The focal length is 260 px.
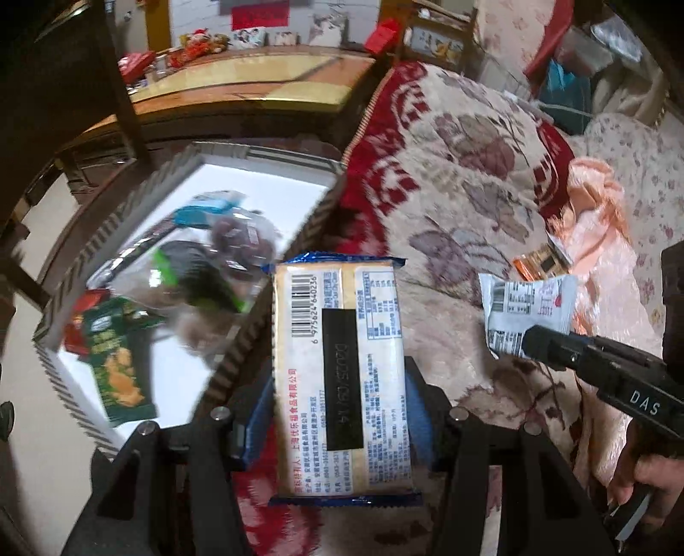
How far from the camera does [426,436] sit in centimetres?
7.1

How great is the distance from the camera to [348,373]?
0.332 feet

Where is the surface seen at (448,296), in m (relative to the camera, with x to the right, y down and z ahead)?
(0.104, 0.001, 0.233)

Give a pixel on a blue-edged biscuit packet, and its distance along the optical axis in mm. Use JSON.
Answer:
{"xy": [338, 368], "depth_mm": 102}

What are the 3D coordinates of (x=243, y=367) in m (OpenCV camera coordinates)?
(-0.070, 0.053, 0.180)

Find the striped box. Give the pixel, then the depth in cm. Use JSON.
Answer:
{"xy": [239, 338], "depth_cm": 15.6}

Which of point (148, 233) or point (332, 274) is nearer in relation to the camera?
point (332, 274)

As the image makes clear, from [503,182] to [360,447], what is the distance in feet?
1.71

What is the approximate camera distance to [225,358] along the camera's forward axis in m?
0.14

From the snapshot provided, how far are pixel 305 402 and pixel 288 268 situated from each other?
5.8 cm

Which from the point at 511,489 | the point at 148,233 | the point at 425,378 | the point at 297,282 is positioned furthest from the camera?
the point at 148,233

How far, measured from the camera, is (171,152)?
0.34 meters

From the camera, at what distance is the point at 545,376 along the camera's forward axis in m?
0.20

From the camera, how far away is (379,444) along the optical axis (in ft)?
0.30

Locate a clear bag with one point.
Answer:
(230,247)

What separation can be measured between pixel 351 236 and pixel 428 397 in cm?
21.0

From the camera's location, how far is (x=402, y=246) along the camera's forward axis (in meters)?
0.26

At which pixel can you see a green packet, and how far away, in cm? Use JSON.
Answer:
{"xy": [117, 364], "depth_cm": 14.1}

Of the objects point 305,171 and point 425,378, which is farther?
point 305,171

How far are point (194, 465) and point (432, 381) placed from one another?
18.3 cm

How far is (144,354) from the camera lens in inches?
6.68
